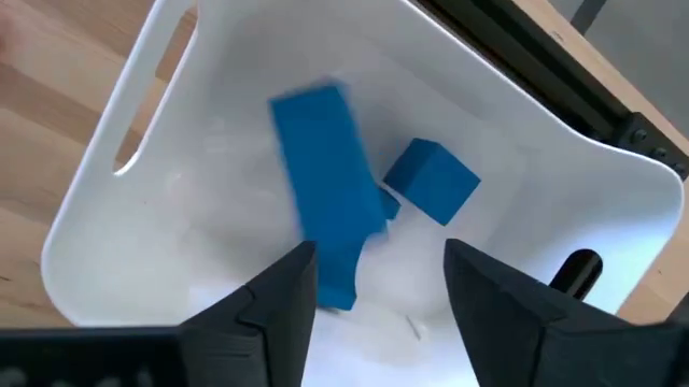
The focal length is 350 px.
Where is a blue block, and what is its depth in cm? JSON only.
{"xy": [429, 176], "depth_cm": 16.5}
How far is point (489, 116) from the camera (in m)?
0.187
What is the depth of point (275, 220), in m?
0.192
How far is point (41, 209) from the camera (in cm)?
16.4
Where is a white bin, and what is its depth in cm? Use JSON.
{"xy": [173, 226], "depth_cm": 18.0}
